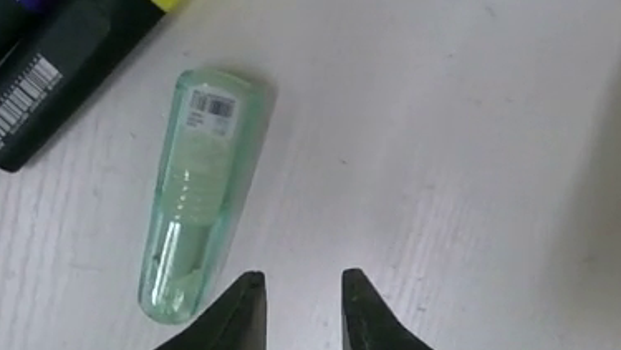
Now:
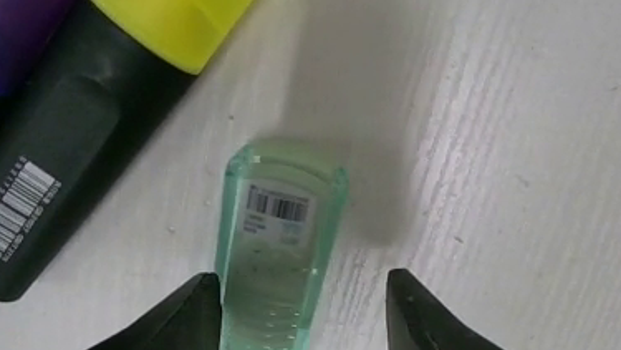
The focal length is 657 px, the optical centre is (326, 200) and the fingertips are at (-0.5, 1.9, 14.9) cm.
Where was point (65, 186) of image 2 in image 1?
[65, 78]
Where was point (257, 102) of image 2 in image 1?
[203, 45]
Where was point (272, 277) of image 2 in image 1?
[204, 160]
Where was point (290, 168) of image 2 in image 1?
[223, 79]
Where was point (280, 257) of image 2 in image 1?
[212, 145]
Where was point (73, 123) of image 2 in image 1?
[78, 33]
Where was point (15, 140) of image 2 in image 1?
[37, 42]
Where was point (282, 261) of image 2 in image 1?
[213, 148]
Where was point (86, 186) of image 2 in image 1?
[79, 81]
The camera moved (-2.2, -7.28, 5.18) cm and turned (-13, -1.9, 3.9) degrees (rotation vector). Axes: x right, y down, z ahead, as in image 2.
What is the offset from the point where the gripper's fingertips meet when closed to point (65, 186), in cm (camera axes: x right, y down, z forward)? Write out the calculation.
In image 1: (65, 78)
Lens distortion: small
Without the rotation = (65, 78) rotated by (13, 1.9, -3.9) degrees = (60, -64)
Disparity in y = -64 - 186 = -250 px
Pixels from centre = -64 - 200 = -264 px
Depth = (focal length * move down - pixels from centre * move ahead) / disparity = (657 * (-7.28) - (-264) * 5.18) / (-250) = (-4782.96 - (-1367.52)) / (-250) = -3415.44 / (-250) = 13.7 cm
Right of the camera = (x - centre x) * depth / focal length = (65 - 326) * 13.7 / 657 = -5.4 cm
Down from the camera = (y - centre y) * depth / focal length = (186 - 200) * 13.7 / 657 = -0.3 cm
Offset = (right, down, depth) - fingertips = (-5.4, -0.3, 13.7) - (-0.5, 1.9, 14.9) = (-4.9, -2.2, -1.2) cm
Is that point where the fingertips would close? no
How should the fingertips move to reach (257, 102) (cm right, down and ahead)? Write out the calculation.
In image 1: (203, 45)
Lens distortion: small
Without the rotation = (203, 45) rotated by (13, 1.9, -3.9) degrees = (200, -114)
Disparity in y = -114 - 102 = -216 px
Pixels from centre = -114 - 200 = -314 px
Depth = (focal length * move down - pixels from centre * move ahead) / disparity = (657 * (-7.28) - (-314) * 5.18) / (-216) = (-4782.96 - (-1626.52)) / (-216) = -3156.44 / (-216) = 14.6 cm
Right of the camera = (x - centre x) * depth / focal length = (257 - 326) * 14.6 / 657 = -1.5 cm
Down from the camera = (y - centre y) * depth / focal length = (102 - 200) * 14.6 / 657 = -2.2 cm
Offset = (right, down, depth) - fingertips = (-1.5, -2.2, 14.6) - (-0.5, 1.9, 14.9) = (-1.0, -4.1, -0.3) cm
Is that point where the fingertips would close? no
